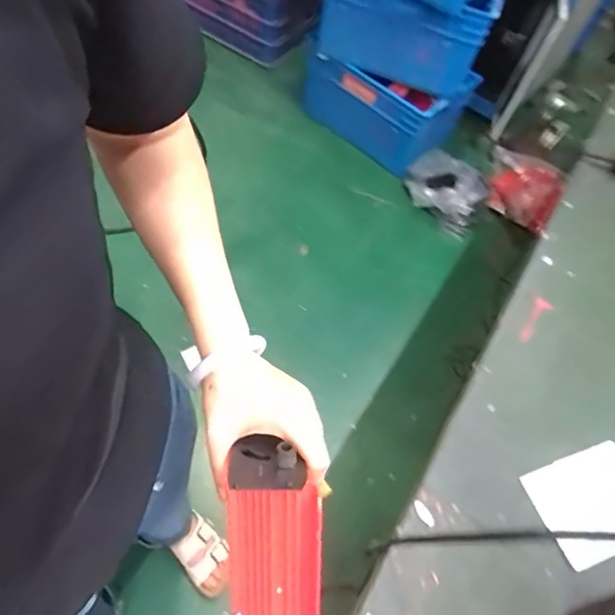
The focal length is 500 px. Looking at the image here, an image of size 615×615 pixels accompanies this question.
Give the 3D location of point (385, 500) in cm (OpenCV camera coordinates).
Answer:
(20.1, 49.6, 127.4)

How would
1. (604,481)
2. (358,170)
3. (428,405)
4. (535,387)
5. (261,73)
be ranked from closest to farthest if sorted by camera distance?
(604,481), (535,387), (428,405), (358,170), (261,73)

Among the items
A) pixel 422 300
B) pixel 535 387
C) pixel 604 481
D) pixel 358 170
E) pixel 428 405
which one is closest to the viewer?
pixel 604 481

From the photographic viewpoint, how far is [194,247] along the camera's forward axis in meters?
0.396

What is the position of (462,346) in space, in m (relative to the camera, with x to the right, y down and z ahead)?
(0.452, 0.115, 1.447)

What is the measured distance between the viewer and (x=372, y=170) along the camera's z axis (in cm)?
179.4

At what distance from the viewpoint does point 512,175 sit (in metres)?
1.662

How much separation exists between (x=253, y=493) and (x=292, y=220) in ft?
4.554

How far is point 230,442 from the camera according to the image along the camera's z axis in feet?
1.314

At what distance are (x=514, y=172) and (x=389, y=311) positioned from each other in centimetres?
64.5

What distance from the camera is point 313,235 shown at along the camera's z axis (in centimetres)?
166.8

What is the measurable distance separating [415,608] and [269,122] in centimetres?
171.8

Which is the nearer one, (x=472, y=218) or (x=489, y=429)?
(x=489, y=429)

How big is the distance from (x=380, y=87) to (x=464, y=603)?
1.535 metres

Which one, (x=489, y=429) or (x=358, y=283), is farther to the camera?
(x=358, y=283)

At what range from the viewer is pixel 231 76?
1964 mm

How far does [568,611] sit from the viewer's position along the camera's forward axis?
0.494m

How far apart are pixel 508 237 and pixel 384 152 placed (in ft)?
1.717

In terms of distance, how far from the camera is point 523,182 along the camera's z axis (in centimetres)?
165.3

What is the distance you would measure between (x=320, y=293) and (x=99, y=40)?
54.68 inches

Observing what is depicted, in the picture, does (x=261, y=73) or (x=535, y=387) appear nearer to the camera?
(x=535, y=387)

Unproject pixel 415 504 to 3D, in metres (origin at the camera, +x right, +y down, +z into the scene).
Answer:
(0.121, 0.219, 0.553)

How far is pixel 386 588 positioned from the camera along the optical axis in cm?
50.4
